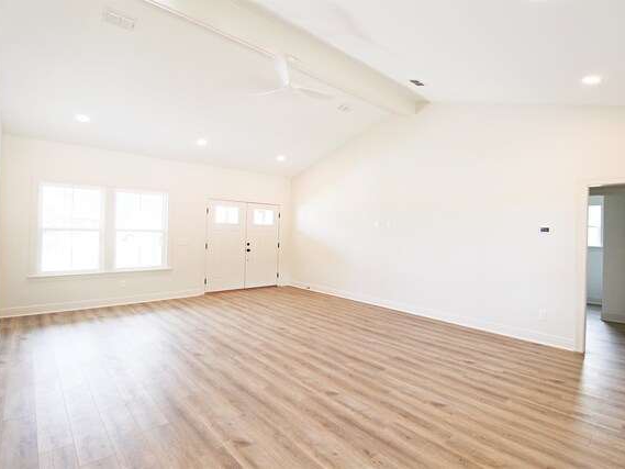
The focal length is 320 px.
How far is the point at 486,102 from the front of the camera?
461 centimetres

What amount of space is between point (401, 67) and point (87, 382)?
470 centimetres

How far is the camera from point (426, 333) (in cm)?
446

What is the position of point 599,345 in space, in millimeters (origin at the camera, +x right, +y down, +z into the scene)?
(3760, 1453, 4036)

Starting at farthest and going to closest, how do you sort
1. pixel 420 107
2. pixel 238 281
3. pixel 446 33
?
1. pixel 238 281
2. pixel 420 107
3. pixel 446 33

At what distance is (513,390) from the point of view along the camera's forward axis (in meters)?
2.79

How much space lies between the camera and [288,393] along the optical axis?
9.02 ft

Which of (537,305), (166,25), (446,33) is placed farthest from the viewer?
(537,305)

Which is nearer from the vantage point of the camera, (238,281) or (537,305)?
(537,305)

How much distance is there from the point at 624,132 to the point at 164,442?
5.33 metres

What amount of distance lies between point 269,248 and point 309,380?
5482 millimetres

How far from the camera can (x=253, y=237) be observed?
796cm

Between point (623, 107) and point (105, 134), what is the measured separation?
718 cm

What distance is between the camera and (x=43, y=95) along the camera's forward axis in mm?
4273

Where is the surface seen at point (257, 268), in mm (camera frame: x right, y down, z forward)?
(-1350, 844, 8058)

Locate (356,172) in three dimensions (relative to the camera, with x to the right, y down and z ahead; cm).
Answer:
(94, -131, 678)

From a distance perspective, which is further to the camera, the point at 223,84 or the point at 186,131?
the point at 186,131

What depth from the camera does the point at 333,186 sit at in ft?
24.0

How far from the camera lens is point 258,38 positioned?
3450 mm

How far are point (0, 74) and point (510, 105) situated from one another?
20.9ft

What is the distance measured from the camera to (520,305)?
4.29 metres

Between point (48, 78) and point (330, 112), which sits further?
point (330, 112)

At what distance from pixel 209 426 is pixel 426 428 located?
153cm
